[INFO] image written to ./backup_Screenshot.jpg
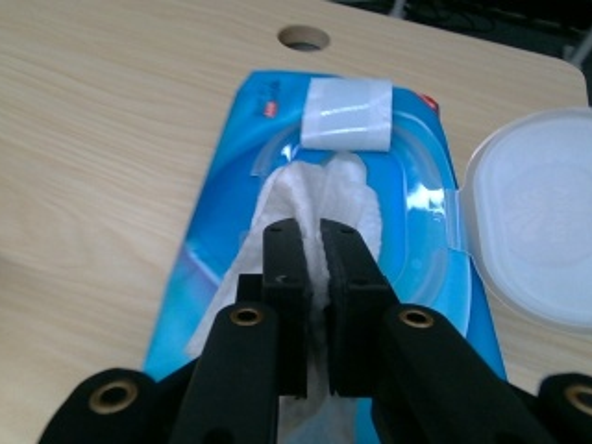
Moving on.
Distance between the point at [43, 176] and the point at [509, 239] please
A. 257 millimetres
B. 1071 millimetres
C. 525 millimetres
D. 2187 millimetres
A.
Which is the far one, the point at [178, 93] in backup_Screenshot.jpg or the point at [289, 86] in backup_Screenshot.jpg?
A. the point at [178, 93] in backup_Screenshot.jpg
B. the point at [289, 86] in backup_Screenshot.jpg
A.
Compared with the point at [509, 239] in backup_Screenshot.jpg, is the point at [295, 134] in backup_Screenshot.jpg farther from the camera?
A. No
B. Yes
B.
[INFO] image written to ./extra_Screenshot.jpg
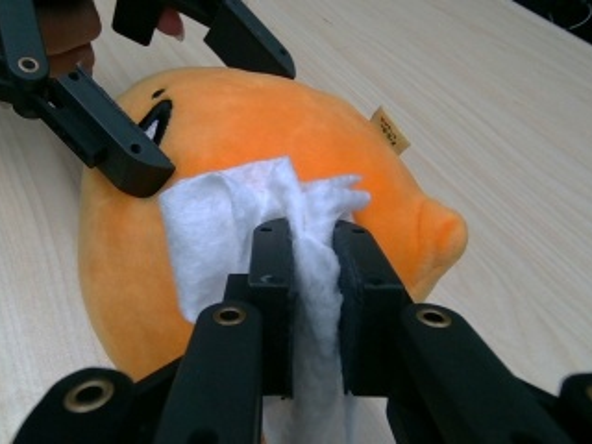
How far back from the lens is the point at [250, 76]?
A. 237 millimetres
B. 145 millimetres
B.
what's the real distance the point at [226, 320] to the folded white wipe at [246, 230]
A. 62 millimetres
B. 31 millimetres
B.
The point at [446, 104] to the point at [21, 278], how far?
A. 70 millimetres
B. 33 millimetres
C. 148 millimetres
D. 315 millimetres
D.
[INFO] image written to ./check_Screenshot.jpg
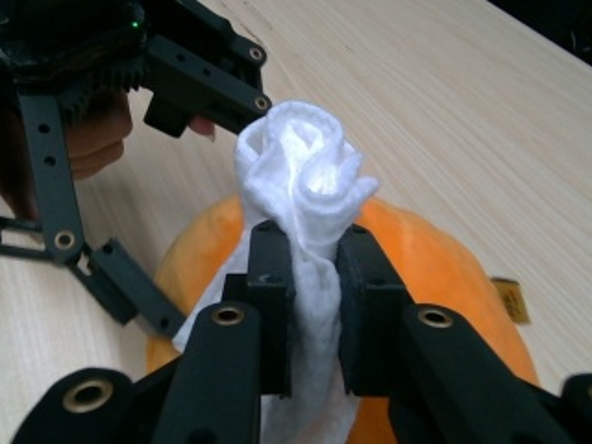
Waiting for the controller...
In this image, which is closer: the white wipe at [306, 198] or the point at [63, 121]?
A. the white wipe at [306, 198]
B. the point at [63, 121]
A.
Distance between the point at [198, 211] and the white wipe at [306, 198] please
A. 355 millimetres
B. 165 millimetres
B.
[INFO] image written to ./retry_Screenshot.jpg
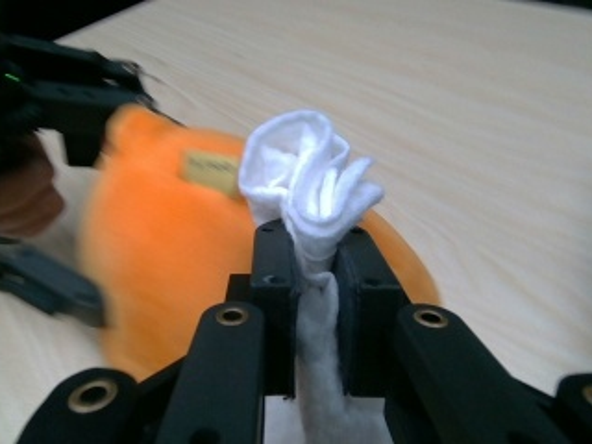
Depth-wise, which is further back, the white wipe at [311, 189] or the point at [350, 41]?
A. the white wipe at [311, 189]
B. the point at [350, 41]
B.
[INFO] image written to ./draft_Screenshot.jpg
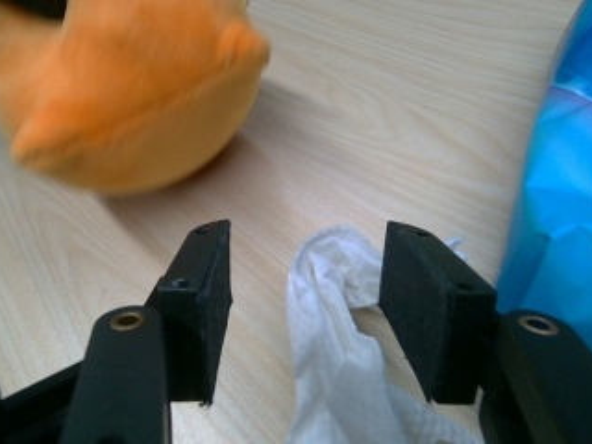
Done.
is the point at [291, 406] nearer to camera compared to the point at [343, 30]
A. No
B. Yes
B.
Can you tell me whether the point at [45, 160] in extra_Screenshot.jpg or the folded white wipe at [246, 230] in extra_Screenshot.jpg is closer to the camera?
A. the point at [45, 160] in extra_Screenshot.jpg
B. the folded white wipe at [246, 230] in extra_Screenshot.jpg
B.
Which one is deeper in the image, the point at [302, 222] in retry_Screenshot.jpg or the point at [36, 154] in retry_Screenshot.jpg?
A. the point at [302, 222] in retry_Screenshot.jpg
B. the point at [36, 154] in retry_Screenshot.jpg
B.
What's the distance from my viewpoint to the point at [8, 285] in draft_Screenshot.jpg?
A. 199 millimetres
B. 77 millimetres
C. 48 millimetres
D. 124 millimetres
A.
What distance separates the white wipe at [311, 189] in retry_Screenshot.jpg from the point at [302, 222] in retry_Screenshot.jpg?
10 millimetres
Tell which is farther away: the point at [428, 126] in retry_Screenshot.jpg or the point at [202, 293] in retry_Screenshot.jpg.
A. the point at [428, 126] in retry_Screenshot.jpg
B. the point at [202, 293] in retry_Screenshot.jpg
A.
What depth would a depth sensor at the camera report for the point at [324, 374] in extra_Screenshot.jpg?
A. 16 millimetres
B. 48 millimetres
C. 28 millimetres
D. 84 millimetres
D.
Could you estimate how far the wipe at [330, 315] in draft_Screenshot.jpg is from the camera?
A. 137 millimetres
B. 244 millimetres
A.
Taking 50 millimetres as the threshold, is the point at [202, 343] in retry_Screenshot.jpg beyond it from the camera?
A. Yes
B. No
A.
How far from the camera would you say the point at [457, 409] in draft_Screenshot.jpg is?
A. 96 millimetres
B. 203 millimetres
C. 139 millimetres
C.
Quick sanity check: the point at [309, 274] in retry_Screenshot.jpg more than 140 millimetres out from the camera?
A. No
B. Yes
A.
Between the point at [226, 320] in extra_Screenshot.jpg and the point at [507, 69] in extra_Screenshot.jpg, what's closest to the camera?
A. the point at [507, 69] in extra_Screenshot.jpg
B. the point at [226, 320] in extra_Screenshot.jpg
B.
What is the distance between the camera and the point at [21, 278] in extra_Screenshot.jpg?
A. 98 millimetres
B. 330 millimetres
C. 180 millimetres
C.
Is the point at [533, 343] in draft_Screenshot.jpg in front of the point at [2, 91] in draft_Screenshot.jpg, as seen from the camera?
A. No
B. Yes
B.
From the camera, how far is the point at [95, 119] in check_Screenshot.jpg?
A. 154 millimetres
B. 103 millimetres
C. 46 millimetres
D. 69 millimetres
A.
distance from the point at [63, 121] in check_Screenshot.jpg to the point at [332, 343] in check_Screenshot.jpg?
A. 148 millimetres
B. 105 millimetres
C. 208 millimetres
B.
